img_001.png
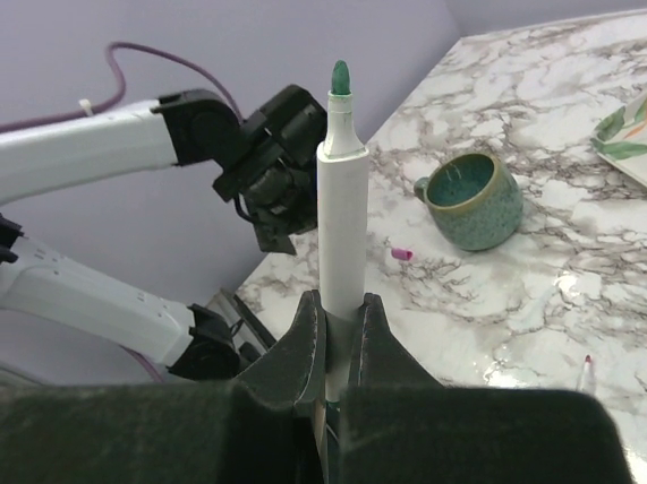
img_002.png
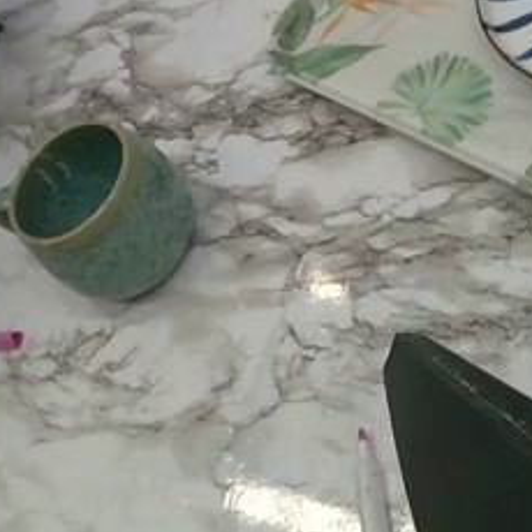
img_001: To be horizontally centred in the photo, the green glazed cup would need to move left.
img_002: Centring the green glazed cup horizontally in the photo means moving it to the right.
